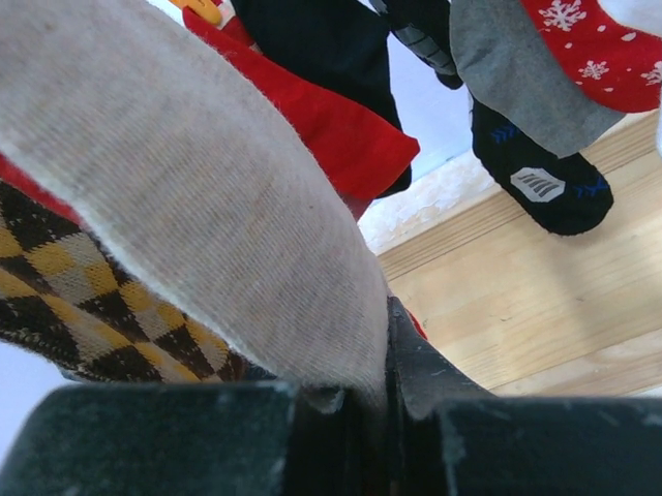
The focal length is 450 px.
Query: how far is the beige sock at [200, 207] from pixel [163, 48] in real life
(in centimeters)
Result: Roughly 2.5cm.
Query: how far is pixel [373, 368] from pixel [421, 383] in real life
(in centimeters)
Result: Roughly 1.0cm.
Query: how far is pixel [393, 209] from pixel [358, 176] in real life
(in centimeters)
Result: Roughly 29.2cm.
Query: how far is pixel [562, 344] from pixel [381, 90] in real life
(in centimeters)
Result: Roughly 26.5cm.
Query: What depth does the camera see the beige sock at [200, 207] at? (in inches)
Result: Roughly 2.6in.
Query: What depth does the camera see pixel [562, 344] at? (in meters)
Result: Roughly 0.372m.
